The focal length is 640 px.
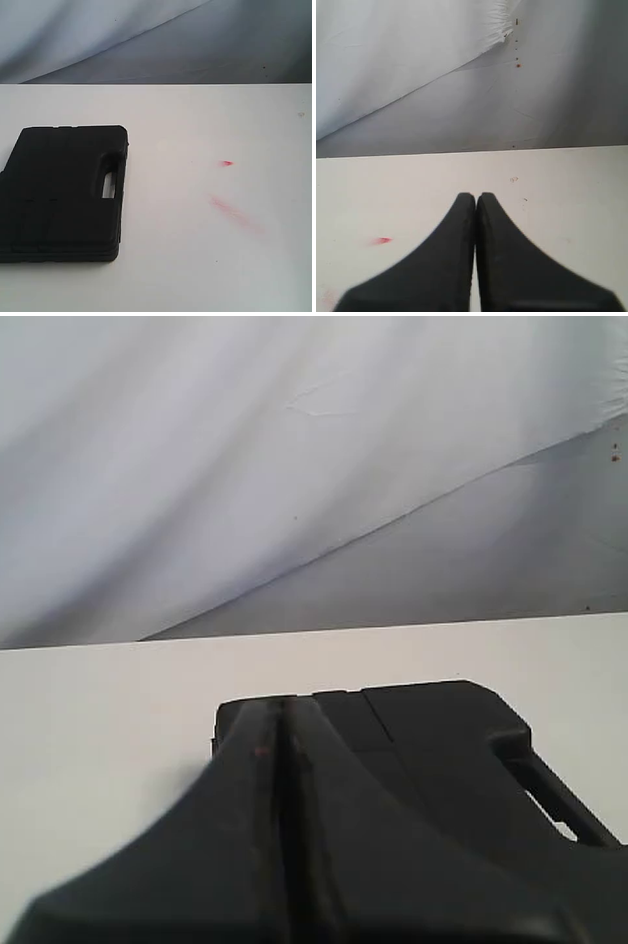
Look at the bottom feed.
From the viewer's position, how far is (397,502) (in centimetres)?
100.2

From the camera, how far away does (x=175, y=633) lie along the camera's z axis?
1018 millimetres

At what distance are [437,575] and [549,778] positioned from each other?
2.277 ft

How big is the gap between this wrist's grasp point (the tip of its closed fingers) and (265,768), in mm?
30

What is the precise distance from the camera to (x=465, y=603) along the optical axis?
109.5cm

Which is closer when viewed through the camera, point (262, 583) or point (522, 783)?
point (522, 783)

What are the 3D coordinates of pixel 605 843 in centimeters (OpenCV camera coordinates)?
(14.7, 10.8, 34.6)

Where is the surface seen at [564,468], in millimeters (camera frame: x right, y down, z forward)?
(391, -254, 1032)

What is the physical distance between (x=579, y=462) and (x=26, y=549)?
0.848m

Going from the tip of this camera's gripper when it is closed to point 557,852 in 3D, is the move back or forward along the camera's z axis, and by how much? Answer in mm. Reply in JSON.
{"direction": "forward", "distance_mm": 216}

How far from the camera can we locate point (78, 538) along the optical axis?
0.908 meters

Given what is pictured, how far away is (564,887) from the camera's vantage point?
315mm

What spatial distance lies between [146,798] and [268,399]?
0.631 m

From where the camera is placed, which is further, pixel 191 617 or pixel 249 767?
pixel 191 617

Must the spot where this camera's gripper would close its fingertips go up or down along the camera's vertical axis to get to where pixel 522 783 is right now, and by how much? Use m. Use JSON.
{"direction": "down", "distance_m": 0.067}

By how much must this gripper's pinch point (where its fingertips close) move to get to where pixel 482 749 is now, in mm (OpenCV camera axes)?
(111, 49, 299)

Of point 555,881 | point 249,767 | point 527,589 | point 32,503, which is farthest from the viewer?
point 527,589

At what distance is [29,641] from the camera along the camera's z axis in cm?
94.8

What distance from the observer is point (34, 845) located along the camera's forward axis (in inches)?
16.41

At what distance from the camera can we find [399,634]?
0.740m

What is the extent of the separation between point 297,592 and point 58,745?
0.561 metres

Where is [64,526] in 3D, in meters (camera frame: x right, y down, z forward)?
(-0.355, -0.148, 0.895)

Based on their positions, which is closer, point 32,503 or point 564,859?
point 564,859

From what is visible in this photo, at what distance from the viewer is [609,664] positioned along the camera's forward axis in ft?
2.209

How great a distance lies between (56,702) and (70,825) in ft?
0.579

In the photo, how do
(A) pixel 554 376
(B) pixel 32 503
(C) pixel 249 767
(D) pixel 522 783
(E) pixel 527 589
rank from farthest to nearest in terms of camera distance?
(E) pixel 527 589, (A) pixel 554 376, (B) pixel 32 503, (D) pixel 522 783, (C) pixel 249 767

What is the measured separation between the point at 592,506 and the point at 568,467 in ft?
0.266
